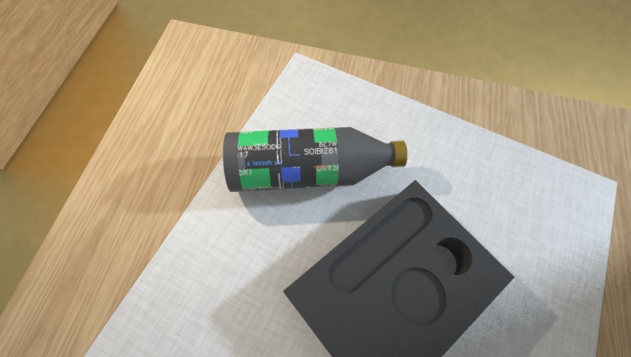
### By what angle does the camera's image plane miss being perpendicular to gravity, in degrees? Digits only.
24

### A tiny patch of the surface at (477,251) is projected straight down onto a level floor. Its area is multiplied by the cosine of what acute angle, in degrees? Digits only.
0

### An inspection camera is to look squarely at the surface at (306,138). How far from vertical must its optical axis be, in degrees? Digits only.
12

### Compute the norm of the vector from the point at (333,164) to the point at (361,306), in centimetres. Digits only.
14.0

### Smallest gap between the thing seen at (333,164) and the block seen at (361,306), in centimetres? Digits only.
2.1

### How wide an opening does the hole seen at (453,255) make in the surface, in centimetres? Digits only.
3.7

